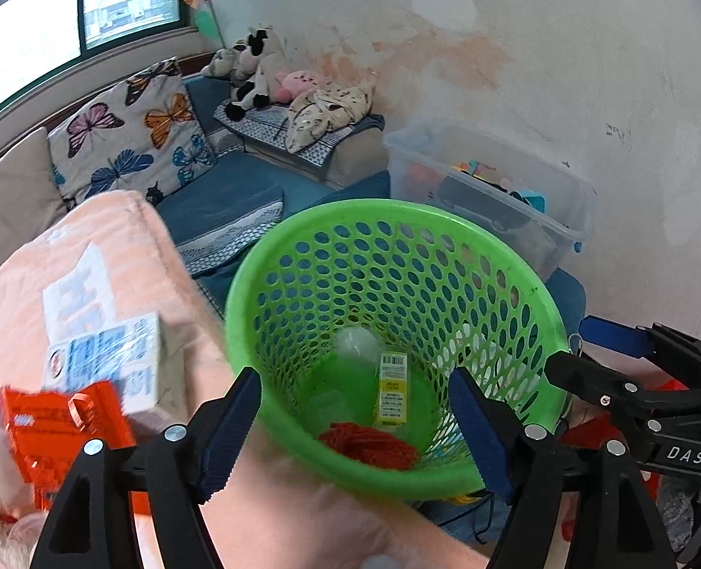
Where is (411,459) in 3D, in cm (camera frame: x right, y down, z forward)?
(6.5, 18.7, 28.8)

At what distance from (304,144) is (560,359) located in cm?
86.2

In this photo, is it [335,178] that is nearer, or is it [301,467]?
[301,467]

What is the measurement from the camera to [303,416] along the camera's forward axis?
373 mm

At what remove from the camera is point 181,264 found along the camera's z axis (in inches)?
10.55

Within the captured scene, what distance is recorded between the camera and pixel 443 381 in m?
0.393

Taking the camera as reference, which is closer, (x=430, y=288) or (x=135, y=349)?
(x=135, y=349)

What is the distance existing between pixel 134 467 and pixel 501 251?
1.041 feet

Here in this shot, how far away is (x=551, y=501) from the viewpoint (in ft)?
0.144

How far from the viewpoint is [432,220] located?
309 mm

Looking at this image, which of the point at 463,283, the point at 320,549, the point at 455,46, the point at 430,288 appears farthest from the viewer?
the point at 455,46

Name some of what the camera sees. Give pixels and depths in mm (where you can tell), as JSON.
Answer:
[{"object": "clear plastic cup", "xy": [359, 344]}, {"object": "white carton", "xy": [107, 357], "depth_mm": 136}, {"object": "yellow label", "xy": [392, 392], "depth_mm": 367}, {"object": "green mesh basket", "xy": [379, 207]}, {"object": "pink blanket", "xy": [278, 528], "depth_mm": 121}, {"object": "orange packet", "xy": [62, 427]}]

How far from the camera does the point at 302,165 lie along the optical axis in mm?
941

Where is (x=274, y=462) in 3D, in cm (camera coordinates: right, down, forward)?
(-4.2, 9.7, 14.6)

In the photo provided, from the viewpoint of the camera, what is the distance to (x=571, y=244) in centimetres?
43.6

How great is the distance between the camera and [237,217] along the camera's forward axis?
79.8cm

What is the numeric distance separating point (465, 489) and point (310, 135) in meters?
0.869

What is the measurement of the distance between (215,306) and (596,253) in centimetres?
94.3
